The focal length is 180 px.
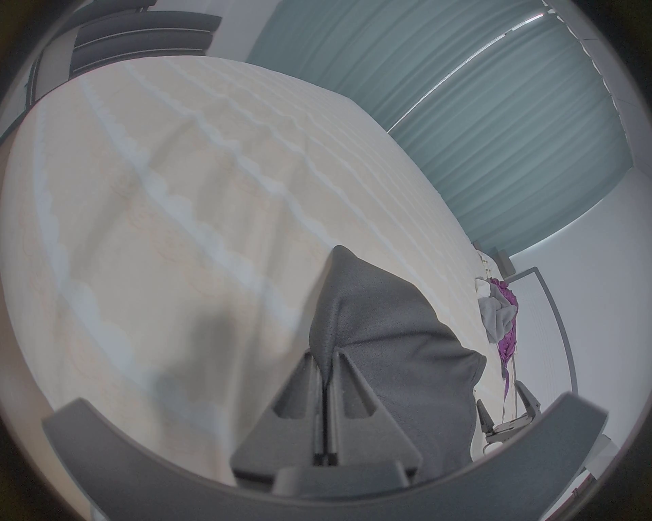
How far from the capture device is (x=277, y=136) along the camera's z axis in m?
0.182

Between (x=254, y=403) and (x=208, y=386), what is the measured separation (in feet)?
0.082

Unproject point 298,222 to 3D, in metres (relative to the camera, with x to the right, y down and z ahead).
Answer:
(-0.023, -0.032, 0.144)

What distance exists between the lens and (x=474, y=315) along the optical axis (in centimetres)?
37.4

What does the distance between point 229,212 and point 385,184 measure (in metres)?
0.314

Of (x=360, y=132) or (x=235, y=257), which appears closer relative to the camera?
(x=235, y=257)

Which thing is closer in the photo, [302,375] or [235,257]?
[302,375]

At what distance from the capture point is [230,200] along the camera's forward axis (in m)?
0.113

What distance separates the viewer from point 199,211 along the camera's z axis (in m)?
0.096

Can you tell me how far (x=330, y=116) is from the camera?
0.361 meters

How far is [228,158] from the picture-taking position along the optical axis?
0.125 m

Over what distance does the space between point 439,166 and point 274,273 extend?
1635 millimetres

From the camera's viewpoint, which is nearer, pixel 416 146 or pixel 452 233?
pixel 452 233

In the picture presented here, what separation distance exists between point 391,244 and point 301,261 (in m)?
0.144

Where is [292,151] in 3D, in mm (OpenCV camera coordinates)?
(-39, -129, 184)

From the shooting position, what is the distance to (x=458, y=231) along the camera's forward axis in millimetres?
822

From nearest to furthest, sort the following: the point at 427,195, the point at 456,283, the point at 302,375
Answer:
the point at 302,375, the point at 456,283, the point at 427,195

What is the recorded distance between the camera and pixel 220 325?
0.261ft

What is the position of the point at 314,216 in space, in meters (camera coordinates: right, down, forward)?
(-0.010, -0.040, 0.159)

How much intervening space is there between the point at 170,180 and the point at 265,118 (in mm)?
170

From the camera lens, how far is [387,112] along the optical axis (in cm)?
107.4

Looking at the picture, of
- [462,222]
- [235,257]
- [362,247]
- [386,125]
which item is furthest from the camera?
[462,222]
